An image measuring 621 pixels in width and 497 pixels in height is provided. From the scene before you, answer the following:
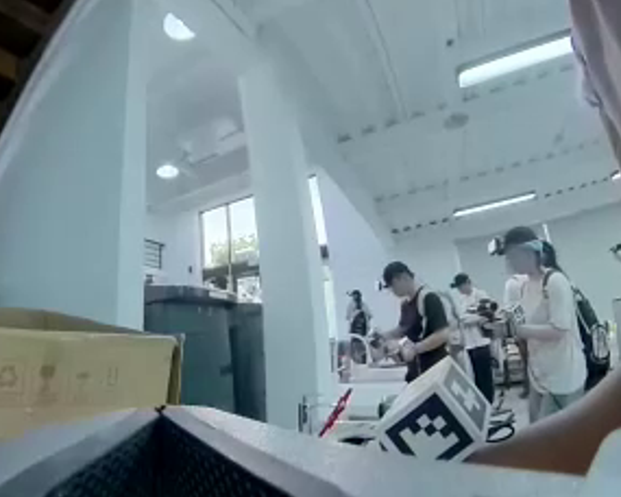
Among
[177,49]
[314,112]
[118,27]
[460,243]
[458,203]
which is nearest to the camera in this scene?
[118,27]

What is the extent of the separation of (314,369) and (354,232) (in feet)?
11.75

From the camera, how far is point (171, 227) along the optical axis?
442.6 centimetres

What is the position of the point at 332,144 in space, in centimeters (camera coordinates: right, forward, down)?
(24.6, 331.7, -100.4)

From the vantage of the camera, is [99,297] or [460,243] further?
[460,243]

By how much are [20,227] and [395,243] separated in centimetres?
525.6

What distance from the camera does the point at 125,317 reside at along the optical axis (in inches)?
30.20

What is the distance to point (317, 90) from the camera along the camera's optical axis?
262.0cm

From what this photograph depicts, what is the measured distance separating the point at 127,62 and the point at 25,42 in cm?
80.7

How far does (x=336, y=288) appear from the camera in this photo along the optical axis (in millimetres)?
4848

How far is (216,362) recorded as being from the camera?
1311 millimetres

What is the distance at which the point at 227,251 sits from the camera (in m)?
4.49

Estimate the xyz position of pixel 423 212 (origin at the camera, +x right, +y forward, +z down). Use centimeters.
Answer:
(160.0, 493.4, -48.6)

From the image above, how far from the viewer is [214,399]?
1.24 metres

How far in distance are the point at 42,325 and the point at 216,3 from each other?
166.4cm

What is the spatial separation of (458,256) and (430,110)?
2.90 m

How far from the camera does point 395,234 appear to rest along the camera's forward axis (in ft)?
18.52

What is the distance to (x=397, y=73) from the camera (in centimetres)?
259.9

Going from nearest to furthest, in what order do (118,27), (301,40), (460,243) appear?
1. (118,27)
2. (301,40)
3. (460,243)

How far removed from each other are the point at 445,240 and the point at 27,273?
5465 mm

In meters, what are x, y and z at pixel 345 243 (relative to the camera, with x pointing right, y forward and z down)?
(0.492, 4.931, -0.075)

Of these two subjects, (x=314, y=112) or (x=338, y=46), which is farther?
(x=314, y=112)

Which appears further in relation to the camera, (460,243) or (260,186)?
(460,243)
